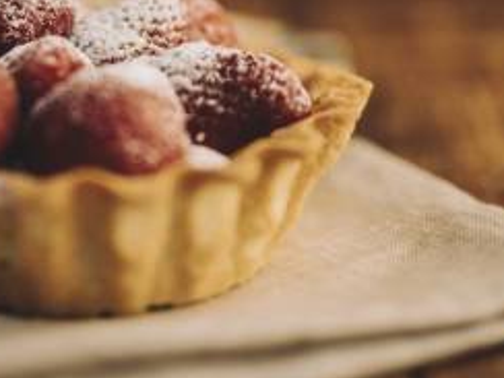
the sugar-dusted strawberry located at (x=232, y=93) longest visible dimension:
3.0 cm
